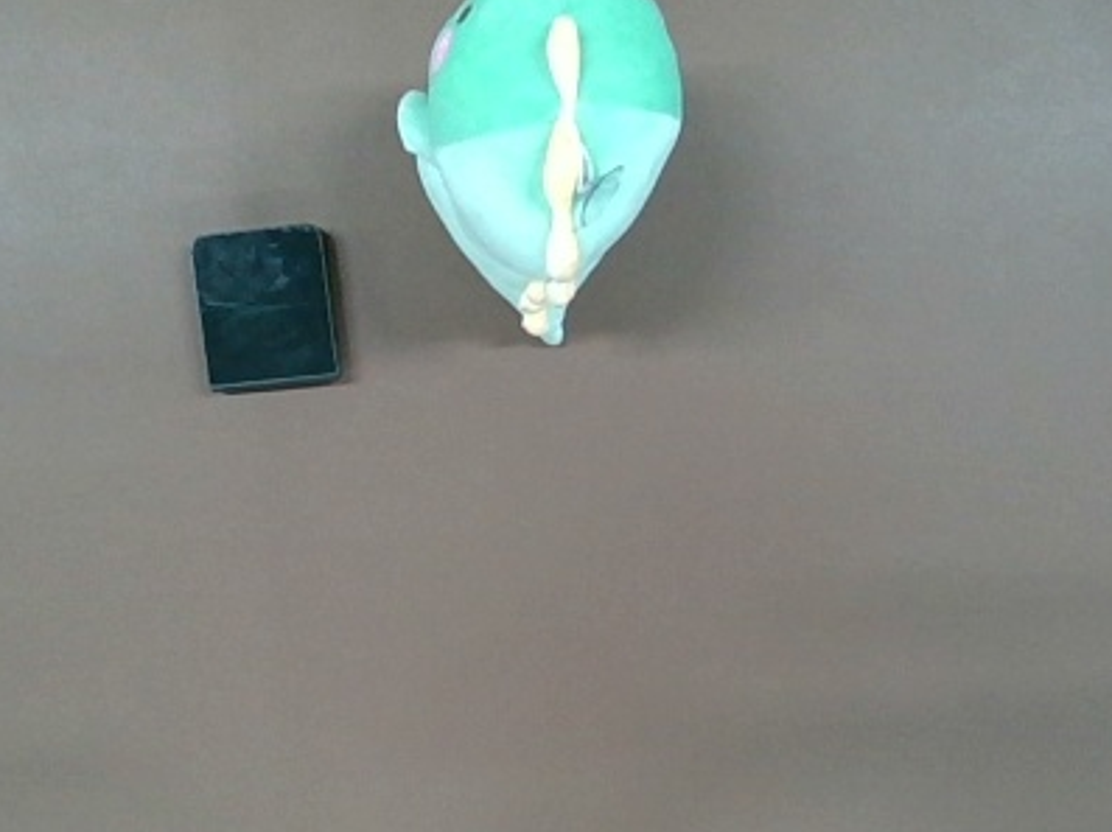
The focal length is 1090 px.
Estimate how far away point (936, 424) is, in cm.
60.5
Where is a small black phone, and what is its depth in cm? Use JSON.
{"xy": [264, 306], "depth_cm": 58.8}
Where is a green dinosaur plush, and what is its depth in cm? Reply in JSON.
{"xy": [550, 116], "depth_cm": 40.2}
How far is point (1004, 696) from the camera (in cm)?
63.7
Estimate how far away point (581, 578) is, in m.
0.628
